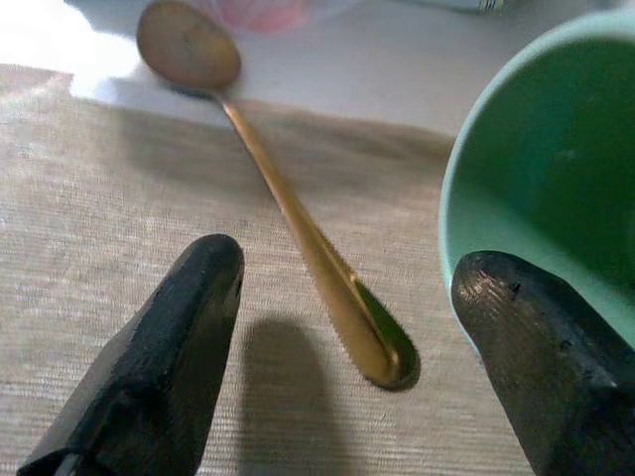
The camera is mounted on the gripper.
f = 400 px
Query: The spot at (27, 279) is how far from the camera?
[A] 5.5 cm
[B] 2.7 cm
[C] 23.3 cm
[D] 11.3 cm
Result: D
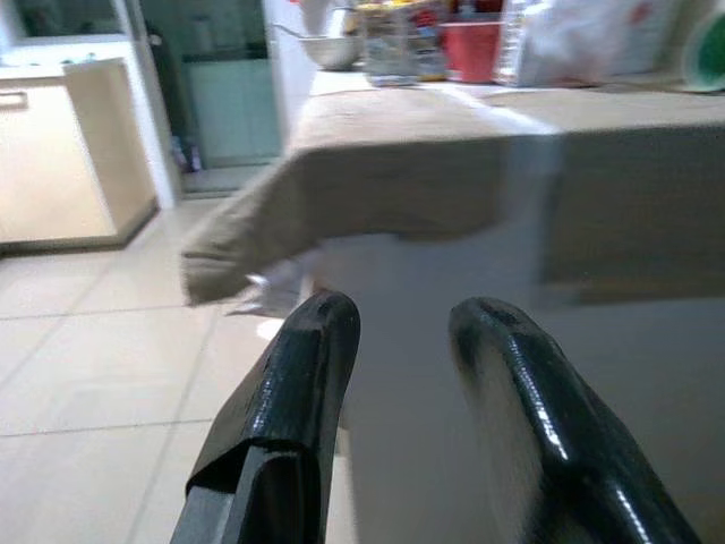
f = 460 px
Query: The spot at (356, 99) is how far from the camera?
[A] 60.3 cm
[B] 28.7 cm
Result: A
